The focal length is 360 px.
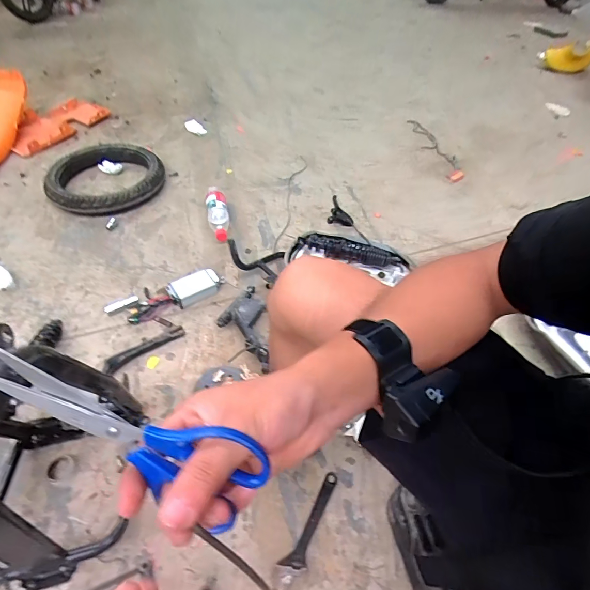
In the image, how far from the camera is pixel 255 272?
39.60 inches

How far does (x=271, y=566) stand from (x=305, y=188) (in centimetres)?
100.7

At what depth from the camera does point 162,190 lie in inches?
45.93

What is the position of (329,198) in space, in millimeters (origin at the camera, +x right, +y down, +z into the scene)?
(116, -322, 1202)

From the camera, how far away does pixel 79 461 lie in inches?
26.74

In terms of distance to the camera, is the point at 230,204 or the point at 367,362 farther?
the point at 230,204

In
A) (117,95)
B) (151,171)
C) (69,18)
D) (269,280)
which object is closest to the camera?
(269,280)

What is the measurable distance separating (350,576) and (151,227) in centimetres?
97.4

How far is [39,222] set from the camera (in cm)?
105.6

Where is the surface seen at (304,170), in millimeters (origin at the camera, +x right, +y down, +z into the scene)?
(31, -432, 1252)

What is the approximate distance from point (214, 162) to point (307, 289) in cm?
104.0

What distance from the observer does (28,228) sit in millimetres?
1043

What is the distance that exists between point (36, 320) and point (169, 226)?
0.419 meters

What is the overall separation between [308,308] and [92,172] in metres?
1.128

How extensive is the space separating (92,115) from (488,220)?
1.463 metres

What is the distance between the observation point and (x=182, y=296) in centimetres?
92.7

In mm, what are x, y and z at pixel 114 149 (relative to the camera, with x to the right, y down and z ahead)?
(-595, -482, 1189)

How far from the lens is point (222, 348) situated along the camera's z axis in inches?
34.13

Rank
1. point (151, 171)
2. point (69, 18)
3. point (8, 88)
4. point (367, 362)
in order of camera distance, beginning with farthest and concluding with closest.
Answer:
point (69, 18), point (8, 88), point (151, 171), point (367, 362)

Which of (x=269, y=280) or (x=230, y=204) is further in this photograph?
(x=230, y=204)

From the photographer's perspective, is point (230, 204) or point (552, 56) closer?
point (230, 204)

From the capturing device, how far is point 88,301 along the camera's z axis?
35.90 inches

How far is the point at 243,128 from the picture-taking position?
4.497ft
